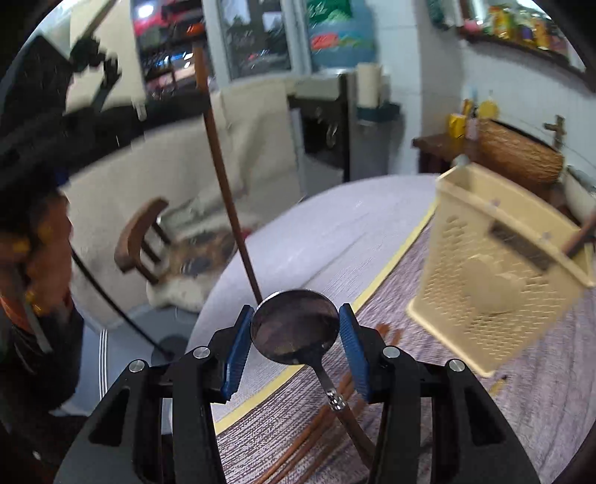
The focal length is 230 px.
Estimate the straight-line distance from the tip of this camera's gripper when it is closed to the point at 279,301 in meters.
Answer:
0.01

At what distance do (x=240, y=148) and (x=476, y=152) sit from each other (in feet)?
3.23

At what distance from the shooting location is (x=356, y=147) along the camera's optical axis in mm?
823

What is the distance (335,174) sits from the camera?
0.92m

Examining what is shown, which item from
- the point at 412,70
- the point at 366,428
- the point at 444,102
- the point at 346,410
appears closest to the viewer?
the point at 346,410

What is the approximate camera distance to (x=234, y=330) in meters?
0.09

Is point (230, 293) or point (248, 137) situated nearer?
point (230, 293)

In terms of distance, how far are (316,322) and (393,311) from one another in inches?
5.73

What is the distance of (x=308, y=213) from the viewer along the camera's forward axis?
39.3 cm

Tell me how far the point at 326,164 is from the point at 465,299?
2.953 ft

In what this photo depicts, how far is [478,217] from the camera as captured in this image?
111mm

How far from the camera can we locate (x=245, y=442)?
0.15 m

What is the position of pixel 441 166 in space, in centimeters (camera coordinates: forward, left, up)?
(67.8, -52.8, 31.1)

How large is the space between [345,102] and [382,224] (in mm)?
594

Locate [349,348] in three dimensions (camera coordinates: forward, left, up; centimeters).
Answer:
(9.1, -2.2, -4.2)

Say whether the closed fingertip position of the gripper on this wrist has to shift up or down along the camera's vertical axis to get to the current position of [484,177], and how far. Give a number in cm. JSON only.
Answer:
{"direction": "up", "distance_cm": 9.9}

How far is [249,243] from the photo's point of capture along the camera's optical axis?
0.36 meters

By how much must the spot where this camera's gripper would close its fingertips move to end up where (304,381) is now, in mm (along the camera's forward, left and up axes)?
(59, -5, -85)

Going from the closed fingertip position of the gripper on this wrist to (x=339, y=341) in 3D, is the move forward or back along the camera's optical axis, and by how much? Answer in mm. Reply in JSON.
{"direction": "forward", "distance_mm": 86}

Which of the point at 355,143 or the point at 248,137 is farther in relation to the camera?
the point at 248,137

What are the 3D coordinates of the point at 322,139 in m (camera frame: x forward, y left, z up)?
(0.899, -0.105, 0.478)

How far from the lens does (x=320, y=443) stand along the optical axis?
0.463ft

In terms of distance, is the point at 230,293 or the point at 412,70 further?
the point at 412,70

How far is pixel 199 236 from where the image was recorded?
567mm

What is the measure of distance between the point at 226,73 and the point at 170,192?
0.58 meters

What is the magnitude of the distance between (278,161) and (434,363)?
3.470 ft

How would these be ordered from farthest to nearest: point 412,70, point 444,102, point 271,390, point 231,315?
point 444,102
point 412,70
point 231,315
point 271,390
